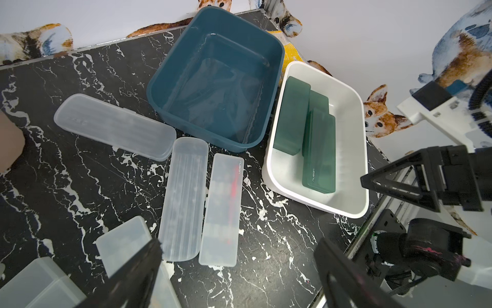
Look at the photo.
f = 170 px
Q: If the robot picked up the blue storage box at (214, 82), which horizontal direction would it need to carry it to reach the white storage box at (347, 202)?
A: right
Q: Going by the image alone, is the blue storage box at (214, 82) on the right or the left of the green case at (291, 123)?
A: left
